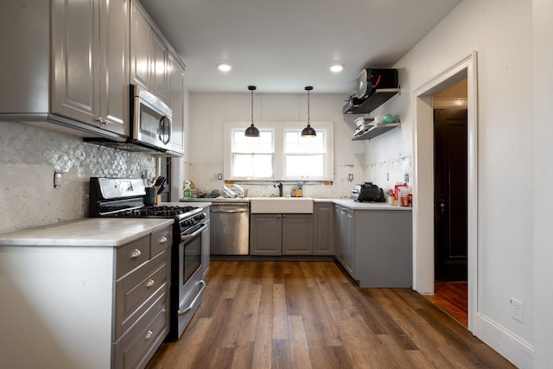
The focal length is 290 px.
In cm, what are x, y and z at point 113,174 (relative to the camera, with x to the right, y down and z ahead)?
(-141, -8, 252)

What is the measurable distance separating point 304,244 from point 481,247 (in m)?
2.34

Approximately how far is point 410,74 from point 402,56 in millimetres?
341

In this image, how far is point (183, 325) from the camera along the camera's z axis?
215cm

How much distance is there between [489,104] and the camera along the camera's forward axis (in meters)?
2.05

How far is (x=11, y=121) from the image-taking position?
139 cm

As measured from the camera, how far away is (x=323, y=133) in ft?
15.8

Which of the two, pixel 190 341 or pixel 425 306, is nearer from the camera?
pixel 190 341

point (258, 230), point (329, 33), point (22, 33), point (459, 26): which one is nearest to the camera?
point (22, 33)

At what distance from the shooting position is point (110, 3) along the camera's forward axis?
181cm

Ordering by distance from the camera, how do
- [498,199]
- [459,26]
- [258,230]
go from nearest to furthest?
[498,199] → [459,26] → [258,230]

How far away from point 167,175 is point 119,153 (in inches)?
58.5

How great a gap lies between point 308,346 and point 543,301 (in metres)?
1.35

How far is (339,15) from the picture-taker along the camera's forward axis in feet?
8.32

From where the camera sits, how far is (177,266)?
2021 millimetres

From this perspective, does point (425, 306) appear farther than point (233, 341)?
Yes

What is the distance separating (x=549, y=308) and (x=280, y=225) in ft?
9.89

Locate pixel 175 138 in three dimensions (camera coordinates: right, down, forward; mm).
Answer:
(-1035, -471, 3002)

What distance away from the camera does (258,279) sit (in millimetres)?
3393

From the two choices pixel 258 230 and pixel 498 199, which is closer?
pixel 498 199

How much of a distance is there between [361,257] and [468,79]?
1912 millimetres

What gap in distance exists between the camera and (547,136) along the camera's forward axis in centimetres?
145

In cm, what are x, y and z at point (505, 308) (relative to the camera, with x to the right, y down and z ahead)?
(150, 81, 191)
